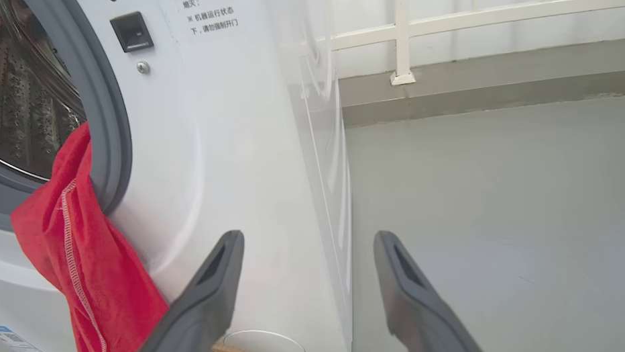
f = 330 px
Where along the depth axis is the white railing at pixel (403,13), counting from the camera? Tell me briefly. Maybe 86.6 centimetres.
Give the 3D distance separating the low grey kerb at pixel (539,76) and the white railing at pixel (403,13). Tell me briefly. Roughly 41.7 centimetres.
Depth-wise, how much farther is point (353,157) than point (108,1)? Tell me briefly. The gap is 69.1 centimetres.
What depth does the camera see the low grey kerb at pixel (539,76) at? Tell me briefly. Close to 91.9 centimetres.
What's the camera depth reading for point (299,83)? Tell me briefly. 23.4 centimetres, roughly.
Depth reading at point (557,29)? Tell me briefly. 98.7 centimetres from the camera.
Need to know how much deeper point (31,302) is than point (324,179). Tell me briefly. Roughly 7.9 centimetres farther from the camera.
